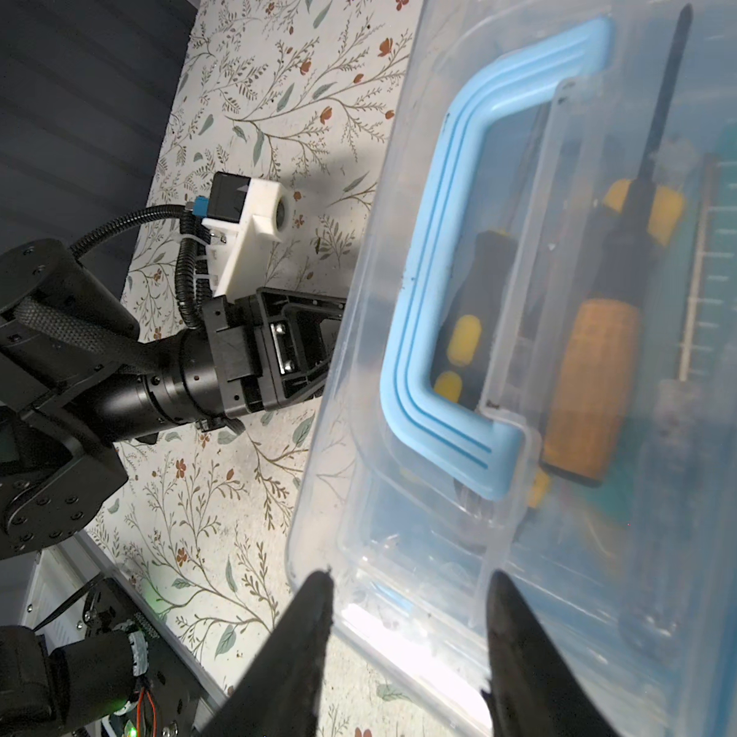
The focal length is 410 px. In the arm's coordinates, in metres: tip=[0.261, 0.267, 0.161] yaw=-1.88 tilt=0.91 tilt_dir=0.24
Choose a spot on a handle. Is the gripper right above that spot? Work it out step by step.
Handle: pixel (472, 443)
Where the gripper would land: (563, 530)
Error right in the picture ≈ 0.007 m (as if seen from straight overhead; perspective puts the point's pixel left of the landing spot)
Error up in the picture ≈ 0.034 m
Picture right, in the arm's axes = (cos(yaw), sin(yaw)) = (cos(-1.88), sin(-1.88)) = (-0.304, -0.953)
Picture up, in the arm's axes = (-sin(yaw), cos(yaw)) = (0.953, -0.304)
Move = error right × picture right + error up × picture up = 0.007 × (-0.304, -0.953) + 0.034 × (0.953, -0.304) = (0.030, -0.017) m
Goal = tip + move = (0.261, 0.267) + (0.030, -0.017) = (0.291, 0.250) m
Distance to move = √(0.030² + (-0.017)²) = 0.034 m
Lined up (within 0.02 m)? 0.034 ≥ 0.02, so no
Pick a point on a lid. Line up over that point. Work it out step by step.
Lid: pixel (578, 118)
Where the gripper would land: (563, 530)
Error right in the picture ≈ 0.047 m
Error up in the picture ≈ 0.114 m
Picture right, in the arm's axes = (cos(yaw), sin(yaw)) = (cos(-1.88), sin(-1.88)) = (-0.304, -0.953)
Picture up, in the arm's axes = (-sin(yaw), cos(yaw)) = (0.953, -0.304)
Move = error right × picture right + error up × picture up = 0.047 × (-0.304, -0.953) + 0.114 × (0.953, -0.304) = (0.094, -0.079) m
Goal = tip + move = (0.261, 0.267) + (0.094, -0.079) = (0.355, 0.188) m
Distance to move = √(0.094² + (-0.079)²) = 0.123 m
Lined up before moving (within 0.02 m)? 0.123 ≥ 0.02, so no
